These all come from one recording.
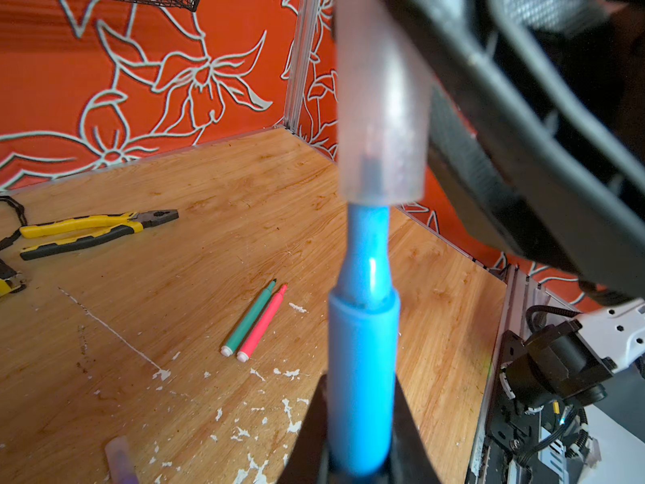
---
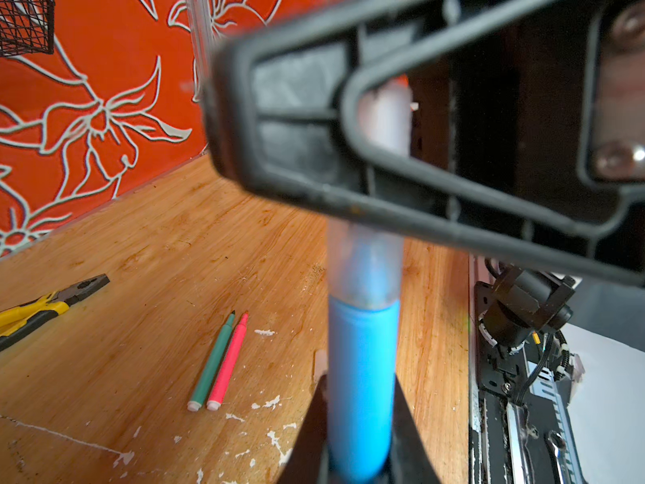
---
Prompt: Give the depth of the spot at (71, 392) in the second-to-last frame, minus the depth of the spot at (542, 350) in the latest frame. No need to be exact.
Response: -10cm

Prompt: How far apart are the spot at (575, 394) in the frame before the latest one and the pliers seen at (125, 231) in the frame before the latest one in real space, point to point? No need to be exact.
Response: 64cm

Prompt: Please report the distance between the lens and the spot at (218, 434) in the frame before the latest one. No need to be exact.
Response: 31cm

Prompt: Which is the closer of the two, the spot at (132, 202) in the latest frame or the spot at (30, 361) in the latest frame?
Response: the spot at (30, 361) in the latest frame

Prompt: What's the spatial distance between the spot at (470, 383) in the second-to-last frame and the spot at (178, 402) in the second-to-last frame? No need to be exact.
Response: 39cm

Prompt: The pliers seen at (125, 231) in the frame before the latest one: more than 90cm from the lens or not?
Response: no

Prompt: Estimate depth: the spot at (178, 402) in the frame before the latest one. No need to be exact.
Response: 32cm

